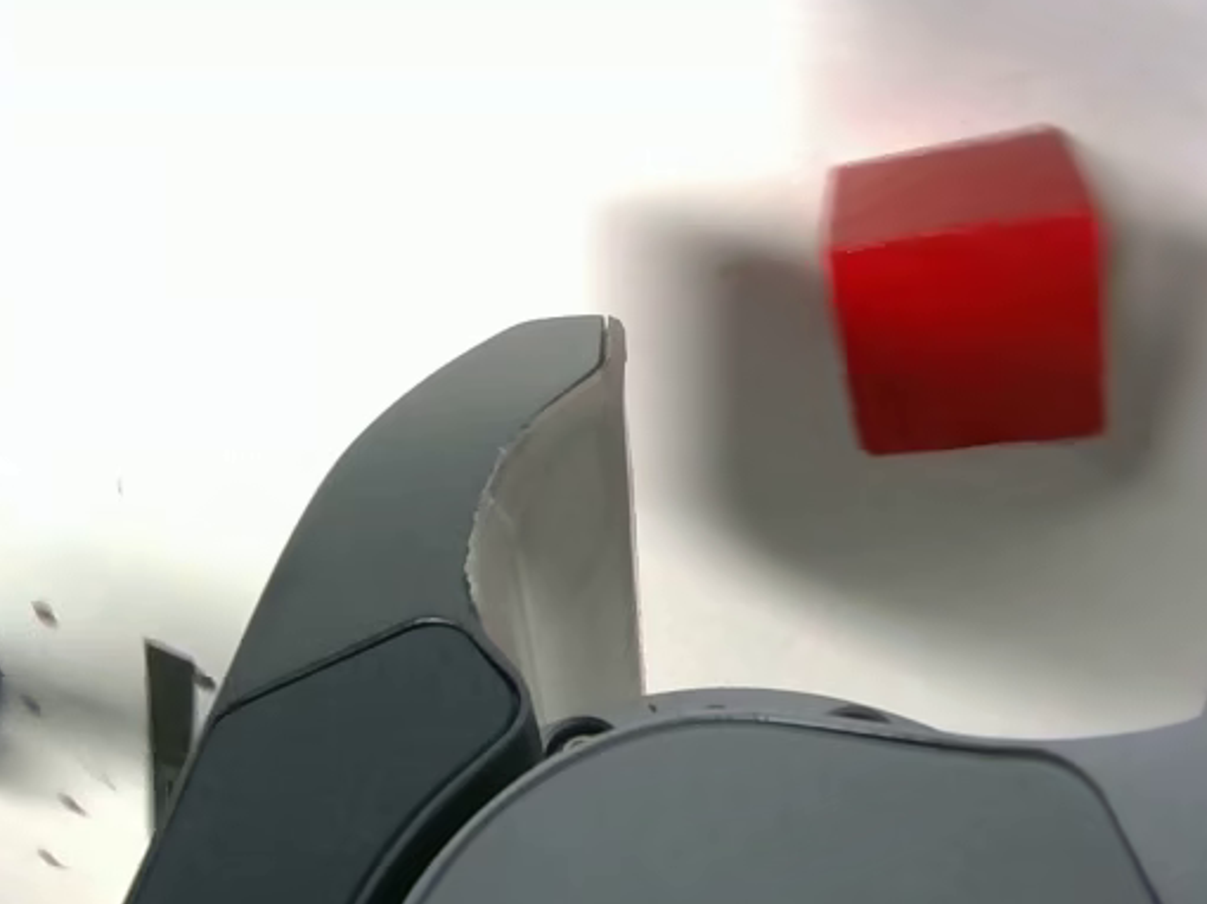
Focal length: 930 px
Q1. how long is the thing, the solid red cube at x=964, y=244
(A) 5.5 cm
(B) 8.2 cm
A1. A

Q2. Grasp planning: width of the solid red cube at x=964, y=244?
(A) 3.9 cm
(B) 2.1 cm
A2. A

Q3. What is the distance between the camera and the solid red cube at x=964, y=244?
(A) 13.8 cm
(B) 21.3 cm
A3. A

